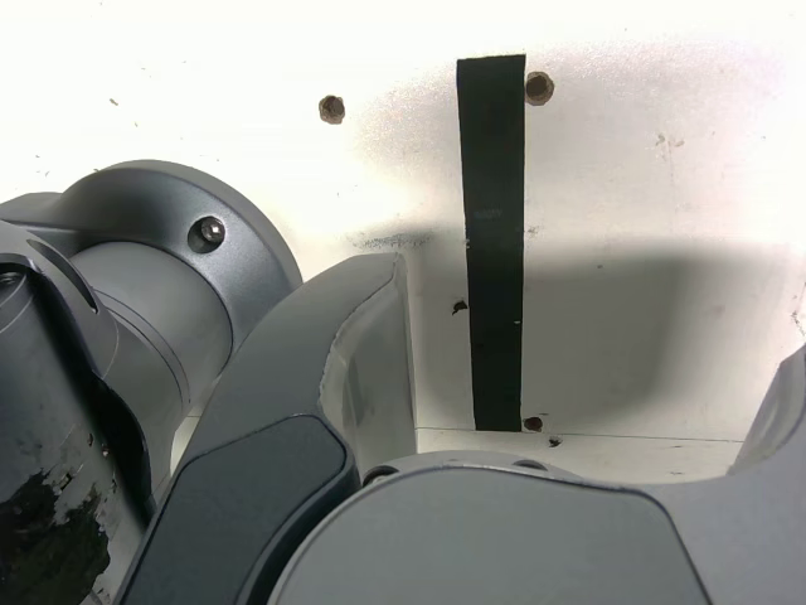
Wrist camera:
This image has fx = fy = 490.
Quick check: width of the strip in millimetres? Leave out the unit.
20
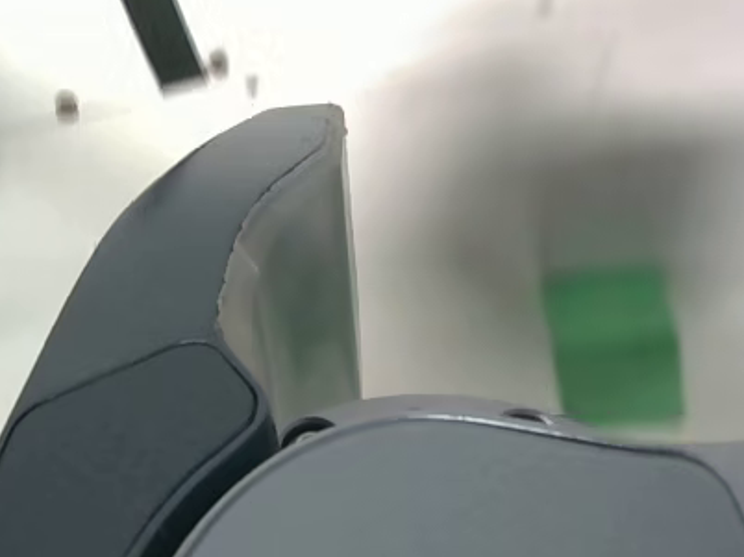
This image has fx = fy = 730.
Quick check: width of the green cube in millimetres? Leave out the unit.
41
